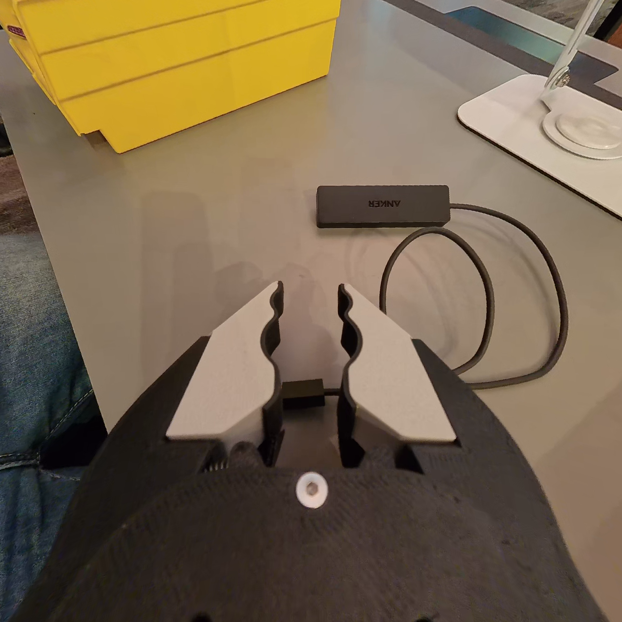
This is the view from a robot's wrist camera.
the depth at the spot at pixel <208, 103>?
26.3 cm
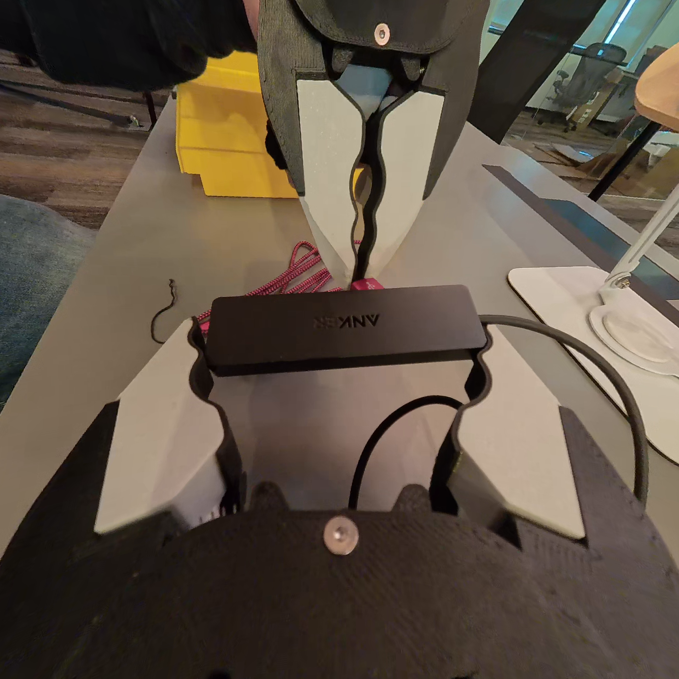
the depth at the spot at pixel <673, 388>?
24.9 cm
